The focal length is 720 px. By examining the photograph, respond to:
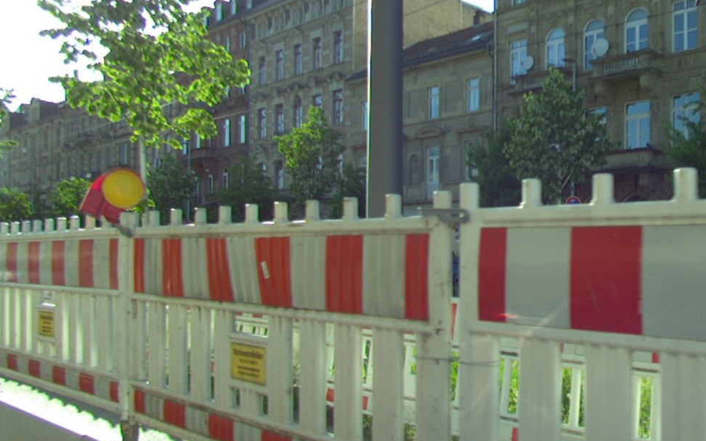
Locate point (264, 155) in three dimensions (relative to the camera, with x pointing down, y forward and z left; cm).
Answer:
(-452, 5416, 618)

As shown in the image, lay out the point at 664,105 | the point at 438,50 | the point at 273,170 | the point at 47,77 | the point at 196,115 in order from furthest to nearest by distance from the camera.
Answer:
the point at 273,170 → the point at 664,105 → the point at 196,115 → the point at 47,77 → the point at 438,50

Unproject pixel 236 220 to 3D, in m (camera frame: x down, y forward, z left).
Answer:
(0.03, 55.46, 8.33)

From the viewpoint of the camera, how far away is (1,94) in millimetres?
18605

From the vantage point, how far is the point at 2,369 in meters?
9.90

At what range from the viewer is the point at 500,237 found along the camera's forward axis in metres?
1.94

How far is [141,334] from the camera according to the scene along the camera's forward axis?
29.0 ft

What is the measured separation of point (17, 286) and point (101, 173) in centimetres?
7651

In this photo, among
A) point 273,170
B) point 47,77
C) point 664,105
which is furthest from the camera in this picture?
point 273,170

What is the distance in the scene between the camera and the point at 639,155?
29042mm

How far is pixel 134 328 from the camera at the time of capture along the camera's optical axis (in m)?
8.95

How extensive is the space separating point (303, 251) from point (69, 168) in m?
87.9

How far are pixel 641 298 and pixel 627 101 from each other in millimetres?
18666

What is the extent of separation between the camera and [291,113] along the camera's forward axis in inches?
2041

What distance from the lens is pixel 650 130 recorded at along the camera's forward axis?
3006cm

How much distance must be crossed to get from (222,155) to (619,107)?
3544 cm

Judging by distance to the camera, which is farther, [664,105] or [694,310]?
[664,105]

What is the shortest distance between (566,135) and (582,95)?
1313 millimetres

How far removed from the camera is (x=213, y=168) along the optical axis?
5943 cm

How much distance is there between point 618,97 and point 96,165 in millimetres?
60769

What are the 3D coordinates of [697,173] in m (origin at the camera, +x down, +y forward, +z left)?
(-1.55, 22.74, -11.55)

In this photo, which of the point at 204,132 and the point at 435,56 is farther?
the point at 204,132

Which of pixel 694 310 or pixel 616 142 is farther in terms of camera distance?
pixel 694 310
